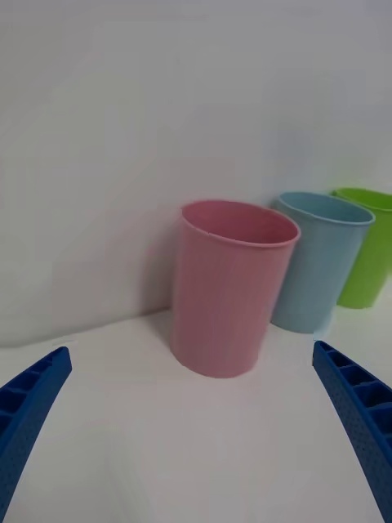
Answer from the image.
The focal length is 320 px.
Input: Measure longest side of the pink bin.
(A) 0.51 m (B) 0.27 m (C) 0.14 m (D) 0.07 m
Output: B
Input: how wide would u say the pink bin is
(A) 0.31 m (B) 0.15 m
Output: B
